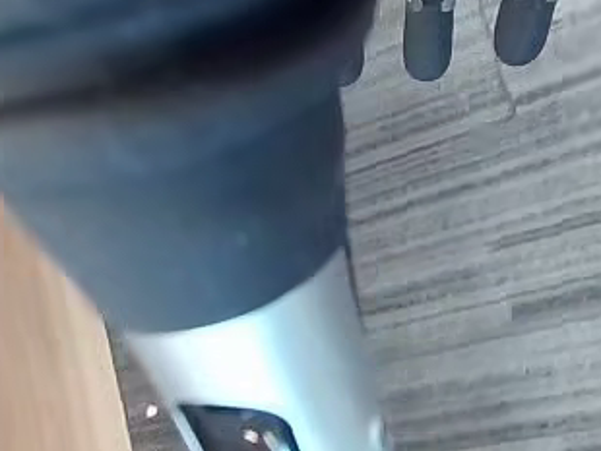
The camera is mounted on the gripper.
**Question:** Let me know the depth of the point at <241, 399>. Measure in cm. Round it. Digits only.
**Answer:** 6

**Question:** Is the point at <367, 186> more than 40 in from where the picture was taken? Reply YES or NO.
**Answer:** NO

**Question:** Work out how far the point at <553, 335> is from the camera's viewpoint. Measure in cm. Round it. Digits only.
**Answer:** 55

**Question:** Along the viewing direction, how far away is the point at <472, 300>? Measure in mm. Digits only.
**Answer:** 591

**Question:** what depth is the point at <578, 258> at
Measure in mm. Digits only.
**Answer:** 539

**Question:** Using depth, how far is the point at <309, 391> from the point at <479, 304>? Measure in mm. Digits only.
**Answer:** 557

